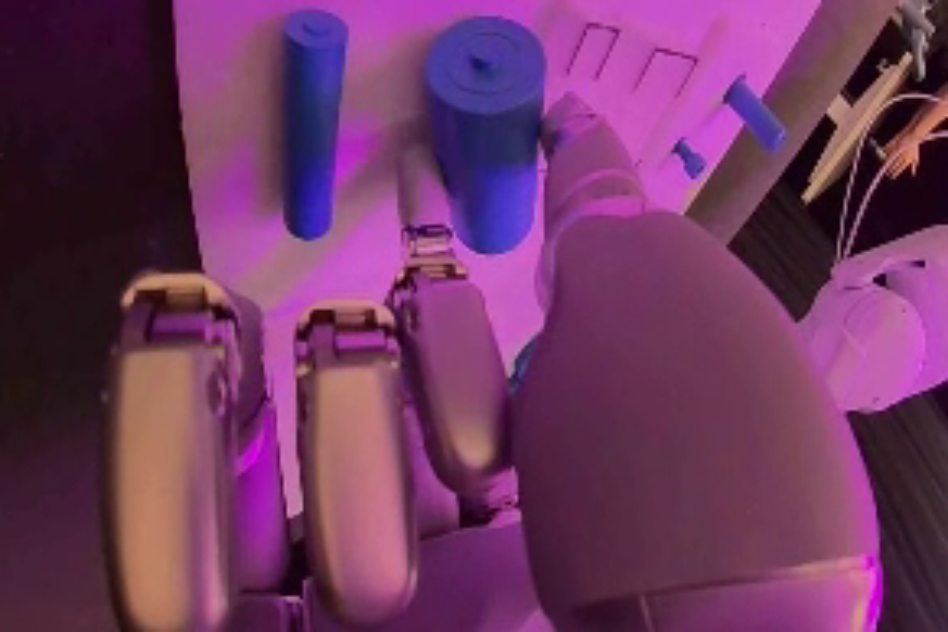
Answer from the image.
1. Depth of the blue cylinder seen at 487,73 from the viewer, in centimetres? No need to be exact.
Roughly 11 cm
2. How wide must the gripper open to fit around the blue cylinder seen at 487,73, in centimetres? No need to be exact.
Roughly 3 cm
